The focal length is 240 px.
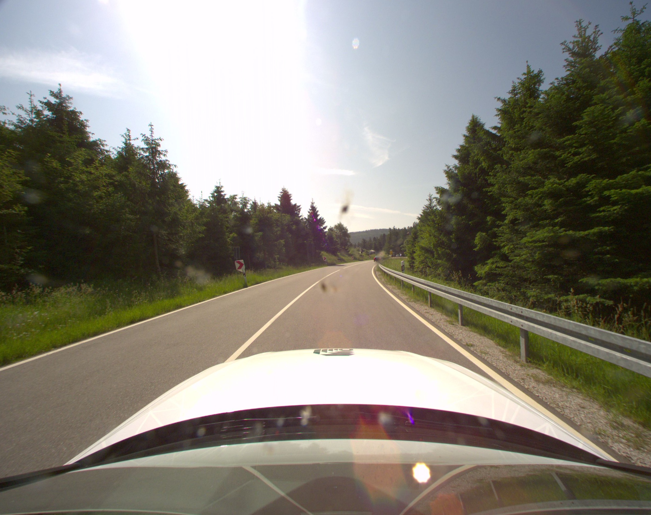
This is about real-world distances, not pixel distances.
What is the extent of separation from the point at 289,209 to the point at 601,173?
42100 millimetres

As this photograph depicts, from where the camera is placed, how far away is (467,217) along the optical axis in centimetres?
1714

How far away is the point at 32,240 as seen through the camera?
33.1 feet

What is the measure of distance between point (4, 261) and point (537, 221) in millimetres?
19941

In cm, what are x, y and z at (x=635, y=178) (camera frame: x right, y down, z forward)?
(799, -200, 638)

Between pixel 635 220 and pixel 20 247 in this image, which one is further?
pixel 20 247

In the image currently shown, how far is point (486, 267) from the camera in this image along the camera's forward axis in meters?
14.4

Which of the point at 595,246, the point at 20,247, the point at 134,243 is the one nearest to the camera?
the point at 595,246

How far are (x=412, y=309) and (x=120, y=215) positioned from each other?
1606 centimetres

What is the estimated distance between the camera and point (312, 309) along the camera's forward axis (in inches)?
279

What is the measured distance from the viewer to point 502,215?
1632 cm

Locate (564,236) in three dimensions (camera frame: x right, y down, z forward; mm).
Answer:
(7137, -578, 7409)

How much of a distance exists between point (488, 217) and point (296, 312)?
46.6 ft

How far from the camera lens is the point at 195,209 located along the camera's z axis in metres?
21.6

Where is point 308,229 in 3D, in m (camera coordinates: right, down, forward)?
(-4.17, -5.04, 46.97)

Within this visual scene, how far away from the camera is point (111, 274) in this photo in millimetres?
12076

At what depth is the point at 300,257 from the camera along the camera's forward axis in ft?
131

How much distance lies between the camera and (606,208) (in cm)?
657

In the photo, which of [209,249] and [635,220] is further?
[209,249]

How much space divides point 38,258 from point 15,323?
717 cm

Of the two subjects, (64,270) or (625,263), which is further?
(64,270)

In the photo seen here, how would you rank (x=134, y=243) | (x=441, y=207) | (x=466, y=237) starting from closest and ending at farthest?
(x=134, y=243), (x=441, y=207), (x=466, y=237)

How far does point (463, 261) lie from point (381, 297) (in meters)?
12.1
